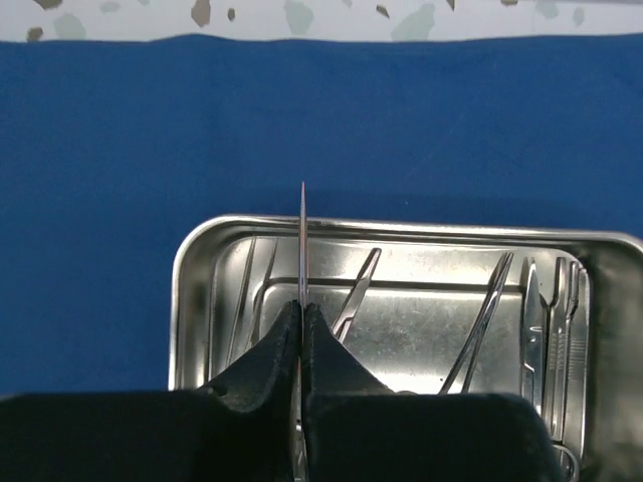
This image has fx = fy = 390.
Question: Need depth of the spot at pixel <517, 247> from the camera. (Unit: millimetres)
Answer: 230

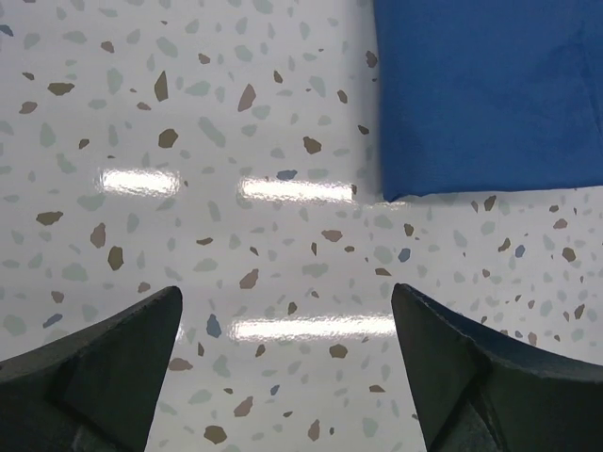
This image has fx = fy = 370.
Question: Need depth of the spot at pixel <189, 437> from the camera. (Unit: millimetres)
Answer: 328

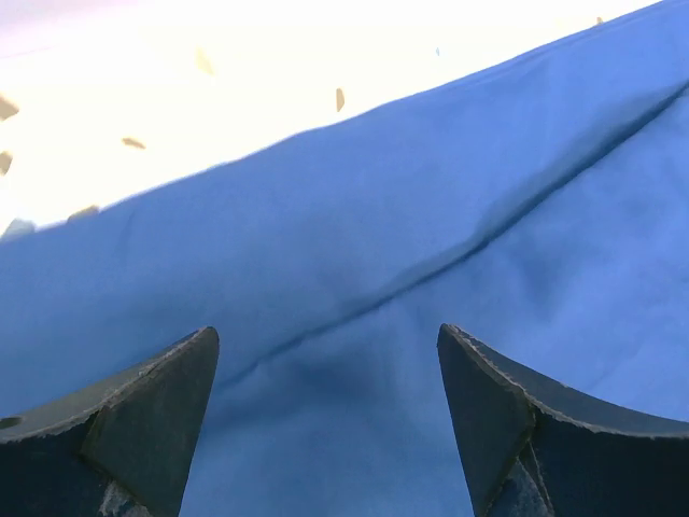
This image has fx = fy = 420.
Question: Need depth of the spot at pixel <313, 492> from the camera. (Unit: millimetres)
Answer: 199

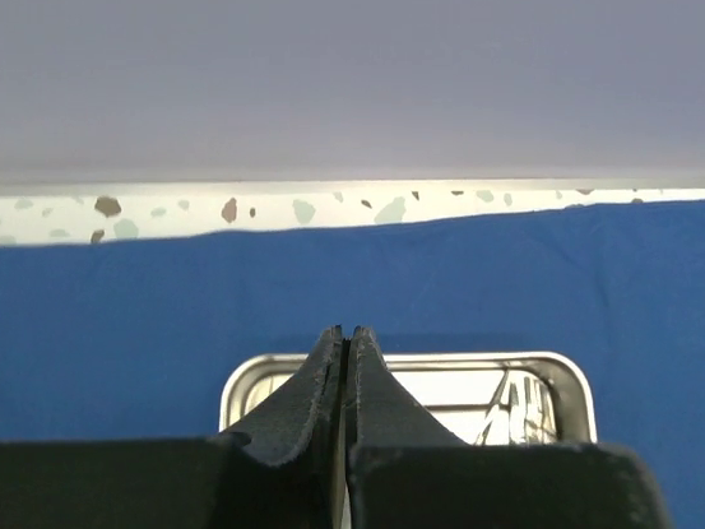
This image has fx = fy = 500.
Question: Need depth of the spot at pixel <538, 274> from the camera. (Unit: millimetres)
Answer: 393

